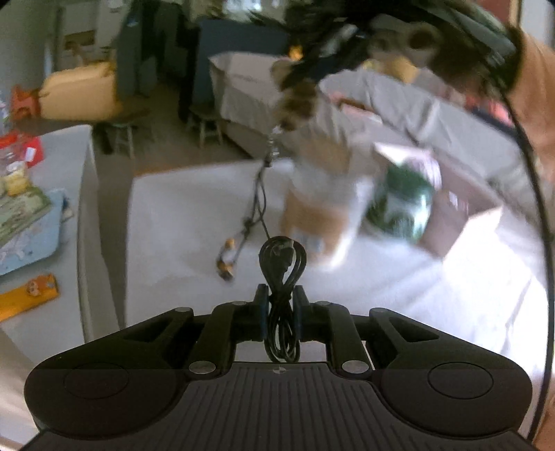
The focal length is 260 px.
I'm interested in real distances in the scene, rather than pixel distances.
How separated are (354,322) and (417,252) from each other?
0.764 feet

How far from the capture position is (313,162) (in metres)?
0.189

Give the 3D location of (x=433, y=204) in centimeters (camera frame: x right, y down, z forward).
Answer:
(19.0, -3.0, 27.7)

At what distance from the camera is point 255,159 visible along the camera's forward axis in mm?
1455

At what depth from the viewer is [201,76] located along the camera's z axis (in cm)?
161.5

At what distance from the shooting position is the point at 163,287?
0.180 m

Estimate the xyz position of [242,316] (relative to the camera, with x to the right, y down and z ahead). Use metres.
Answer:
(-0.013, 0.033, 0.094)

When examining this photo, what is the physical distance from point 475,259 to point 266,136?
1166 millimetres

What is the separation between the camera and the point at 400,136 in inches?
45.96

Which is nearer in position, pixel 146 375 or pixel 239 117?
pixel 146 375

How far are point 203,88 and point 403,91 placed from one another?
137.4 cm

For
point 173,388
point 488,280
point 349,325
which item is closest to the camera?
point 173,388

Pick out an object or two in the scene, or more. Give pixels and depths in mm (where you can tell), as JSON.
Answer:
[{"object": "coiled black cable", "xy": [281, 274]}, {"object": "white table", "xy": [180, 222], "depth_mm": 238}, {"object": "open cardboard box", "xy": [461, 208]}]

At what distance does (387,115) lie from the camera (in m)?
1.286

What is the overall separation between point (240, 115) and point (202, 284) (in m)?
1.436

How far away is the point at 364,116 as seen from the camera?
119.2 centimetres

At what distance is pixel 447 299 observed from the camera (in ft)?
0.736

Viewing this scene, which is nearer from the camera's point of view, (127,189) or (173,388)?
(173,388)
